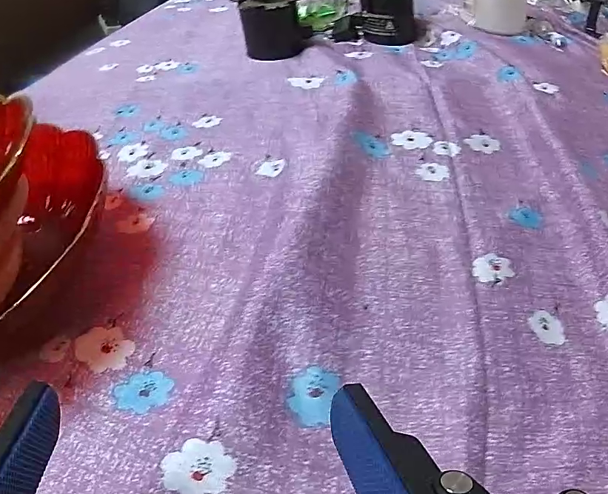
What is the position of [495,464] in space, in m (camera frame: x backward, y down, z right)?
(-0.136, 0.072, 0.071)

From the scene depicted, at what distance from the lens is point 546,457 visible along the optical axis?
135mm

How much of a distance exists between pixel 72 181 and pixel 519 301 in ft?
0.74

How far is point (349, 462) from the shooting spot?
0.10m

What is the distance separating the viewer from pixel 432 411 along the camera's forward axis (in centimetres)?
15.2

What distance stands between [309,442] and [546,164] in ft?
0.72

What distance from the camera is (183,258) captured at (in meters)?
0.21

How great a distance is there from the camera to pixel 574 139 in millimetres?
277

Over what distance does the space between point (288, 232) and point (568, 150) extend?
19.5 cm

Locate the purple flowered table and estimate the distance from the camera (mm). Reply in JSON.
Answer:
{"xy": [423, 238], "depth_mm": 218}

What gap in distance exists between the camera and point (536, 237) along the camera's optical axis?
0.21m

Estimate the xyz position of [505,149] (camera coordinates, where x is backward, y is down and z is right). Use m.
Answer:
(-0.274, -0.063, 0.135)

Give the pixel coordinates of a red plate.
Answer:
(53, 230)

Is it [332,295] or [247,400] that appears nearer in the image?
[247,400]

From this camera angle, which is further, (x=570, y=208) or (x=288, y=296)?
(x=570, y=208)

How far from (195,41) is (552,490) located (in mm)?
508

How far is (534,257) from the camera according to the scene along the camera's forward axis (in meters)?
0.21

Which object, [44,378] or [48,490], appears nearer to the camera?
[48,490]

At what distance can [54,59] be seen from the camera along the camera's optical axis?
122.8 centimetres
